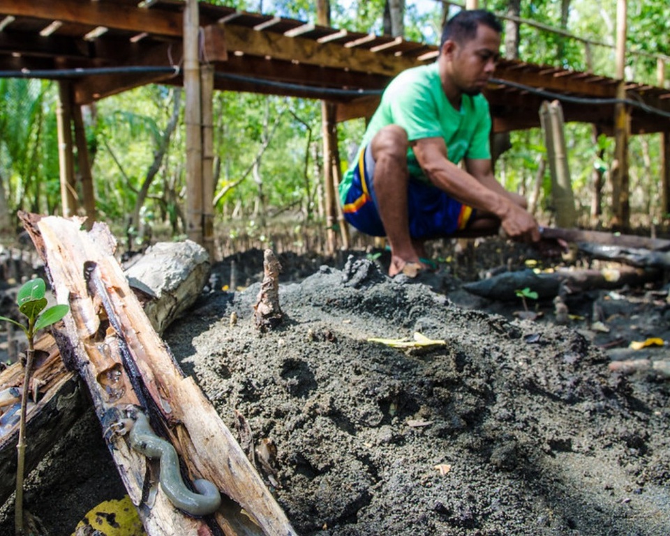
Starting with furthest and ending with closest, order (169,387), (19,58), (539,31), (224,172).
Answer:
1. (224,172)
2. (539,31)
3. (19,58)
4. (169,387)

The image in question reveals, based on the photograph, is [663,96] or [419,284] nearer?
[419,284]

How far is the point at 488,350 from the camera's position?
220 cm

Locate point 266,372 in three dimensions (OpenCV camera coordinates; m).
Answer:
(-0.21, 0.32, 1.81)

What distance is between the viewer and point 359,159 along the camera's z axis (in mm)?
3885

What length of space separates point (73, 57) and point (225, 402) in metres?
4.27

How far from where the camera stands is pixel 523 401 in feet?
6.59

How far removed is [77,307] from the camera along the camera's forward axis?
1776 millimetres

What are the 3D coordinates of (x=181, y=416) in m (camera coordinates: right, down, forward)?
(-0.37, 0.35, 1.42)

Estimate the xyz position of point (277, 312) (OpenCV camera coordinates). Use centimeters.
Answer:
(-20, 16, 208)

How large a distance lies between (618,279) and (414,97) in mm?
2177

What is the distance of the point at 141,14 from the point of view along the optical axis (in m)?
4.22

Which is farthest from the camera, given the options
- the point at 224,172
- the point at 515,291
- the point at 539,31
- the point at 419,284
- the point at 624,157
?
the point at 224,172

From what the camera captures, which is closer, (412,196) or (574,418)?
(574,418)

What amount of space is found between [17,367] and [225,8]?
342cm

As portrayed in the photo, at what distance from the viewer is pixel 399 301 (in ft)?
7.99

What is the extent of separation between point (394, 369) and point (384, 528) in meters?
0.58

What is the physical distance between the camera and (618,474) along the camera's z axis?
5.93 feet

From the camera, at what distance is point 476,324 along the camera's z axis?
2.43 m

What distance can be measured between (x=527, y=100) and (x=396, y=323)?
6.48 metres

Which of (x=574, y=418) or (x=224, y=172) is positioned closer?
(x=574, y=418)

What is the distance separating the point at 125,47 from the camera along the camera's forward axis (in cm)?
504

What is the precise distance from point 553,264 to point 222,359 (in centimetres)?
452
